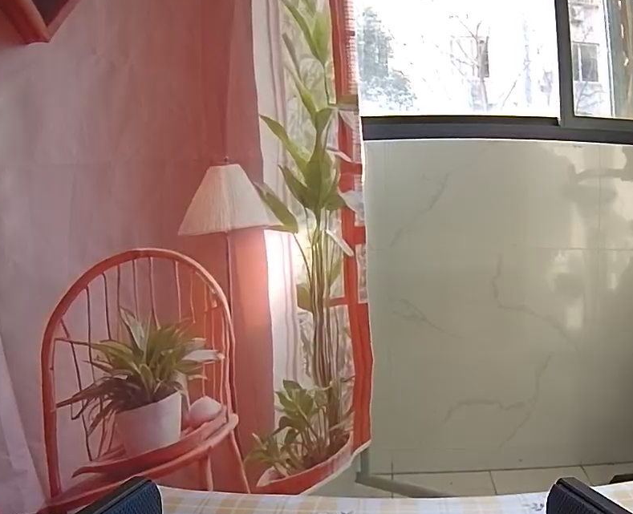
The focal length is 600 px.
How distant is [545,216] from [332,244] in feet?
2.087

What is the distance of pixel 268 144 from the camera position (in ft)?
3.837

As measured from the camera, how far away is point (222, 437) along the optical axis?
108.4cm

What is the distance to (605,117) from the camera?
1623 mm

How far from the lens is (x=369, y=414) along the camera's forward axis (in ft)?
5.014

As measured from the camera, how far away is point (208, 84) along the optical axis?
1.033 metres

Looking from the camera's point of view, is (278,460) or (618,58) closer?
(278,460)

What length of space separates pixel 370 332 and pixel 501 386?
16.35 inches

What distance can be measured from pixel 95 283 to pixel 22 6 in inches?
16.85

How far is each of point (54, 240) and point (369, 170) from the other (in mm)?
976

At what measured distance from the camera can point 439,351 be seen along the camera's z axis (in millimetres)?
1641

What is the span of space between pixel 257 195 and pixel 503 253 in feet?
2.552

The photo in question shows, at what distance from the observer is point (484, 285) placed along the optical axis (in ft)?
5.291

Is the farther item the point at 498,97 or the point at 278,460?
the point at 498,97

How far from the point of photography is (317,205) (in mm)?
1315

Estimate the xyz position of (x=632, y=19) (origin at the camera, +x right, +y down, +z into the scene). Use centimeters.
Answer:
(100.1, -81.2, 165.6)

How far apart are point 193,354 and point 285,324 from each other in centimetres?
25.8

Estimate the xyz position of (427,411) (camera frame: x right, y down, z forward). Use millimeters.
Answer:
(318, 442, 1664)

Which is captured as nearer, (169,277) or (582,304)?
(169,277)

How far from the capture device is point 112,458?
2.891 ft

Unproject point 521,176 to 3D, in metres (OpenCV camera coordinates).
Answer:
(0.554, -0.230, 1.573)

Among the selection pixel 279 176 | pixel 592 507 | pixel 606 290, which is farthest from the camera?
pixel 606 290

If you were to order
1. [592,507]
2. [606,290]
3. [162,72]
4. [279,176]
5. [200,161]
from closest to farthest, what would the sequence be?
[592,507] < [162,72] < [200,161] < [279,176] < [606,290]
